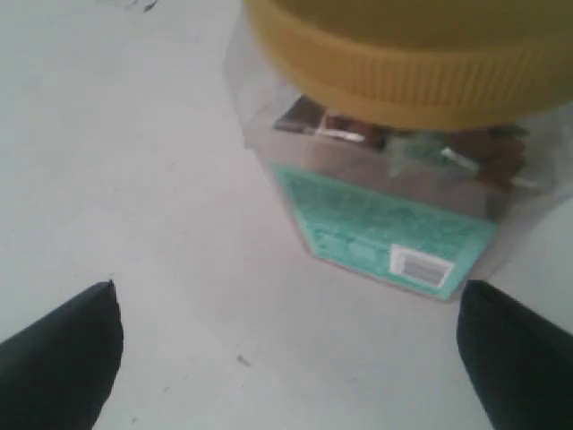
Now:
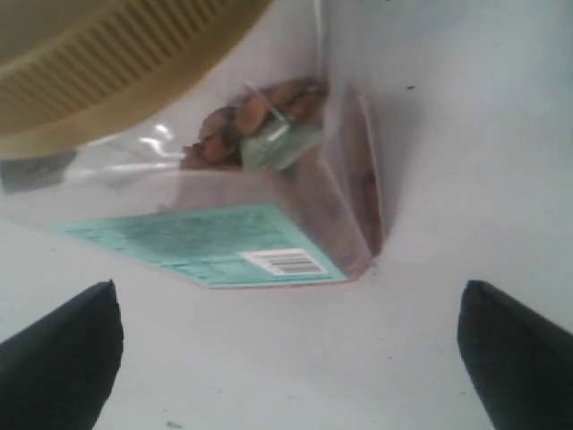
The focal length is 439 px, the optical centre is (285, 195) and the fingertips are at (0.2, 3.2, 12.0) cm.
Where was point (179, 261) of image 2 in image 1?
[331, 228]
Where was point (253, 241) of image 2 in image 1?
[422, 242]
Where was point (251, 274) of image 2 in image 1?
[370, 262]
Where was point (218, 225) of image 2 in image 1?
[417, 221]
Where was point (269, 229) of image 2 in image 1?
[454, 241]
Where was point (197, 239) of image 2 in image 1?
[378, 222]
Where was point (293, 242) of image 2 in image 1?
[457, 257]
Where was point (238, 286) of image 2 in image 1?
[342, 265]
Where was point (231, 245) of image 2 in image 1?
[397, 238]
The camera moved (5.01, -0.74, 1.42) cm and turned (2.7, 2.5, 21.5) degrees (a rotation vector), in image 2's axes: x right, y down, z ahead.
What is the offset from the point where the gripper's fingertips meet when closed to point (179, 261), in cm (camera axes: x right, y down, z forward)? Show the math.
In image 1: (331, 228)
Lens distortion: small
With the camera's turn undone = (331, 228) rotated by (-2.7, -2.5, -21.5) degrees = (325, 233)
Parallax in x = 325 − 179 = 146 px
Pixels from centre = 325 − 285 = 40 px
Depth = (focal length × move right − pixels from centre × move ahead) ÷ parallax = (439 × 5.01 − 40 × 1.42) ÷ 146 = (2199.39 − 56.8) ÷ 146 = 2142.59 ÷ 146 = 14.7 cm
Right of the camera = (x − centre x) × depth ÷ focal length = (179 − 285) × 14.7 ÷ 439 = -3.5 cm
Down from the camera = (y − centre y) × depth ÷ focal length = (261 − 195) × 14.7 ÷ 439 = 2.2 cm
Offset = (right, down, depth) − fingertips = (-3.5, 2.2, 14.7) − (0.2, 3.2, 12.0) = (-3.7, -1.0, 2.7) cm
Between the fingers? no
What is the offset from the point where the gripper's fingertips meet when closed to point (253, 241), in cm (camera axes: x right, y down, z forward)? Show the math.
In image 1: (422, 242)
Lens distortion: small
With the camera's turn undone = (422, 242) rotated by (-2.7, -2.5, -21.5) degrees = (413, 212)
Parallax in x = 413 − 253 = 160 px
Pixels from centre = 413 − 285 = 128 px
Depth = (focal length × move right − pixels from centre × move ahead) ÷ parallax = (439 × 5.01 − 128 × 1.42) ÷ 160 = (2199.39 − 181.76) ÷ 160 = 2017.63 ÷ 160 = 12.6 cm
Right of the camera = (x − centre x) × depth ÷ focal length = (253 − 285) × 12.6 ÷ 439 = -0.9 cm
Down from the camera = (y − centre y) × depth ÷ focal length = (241 − 195) × 12.6 ÷ 439 = 1.3 cm
Offset = (right, down, depth) − fingertips = (-0.9, 1.3, 12.6) − (0.2, 3.2, 12.0) = (-1.1, -1.9, 0.6) cm
Between the fingers? maybe
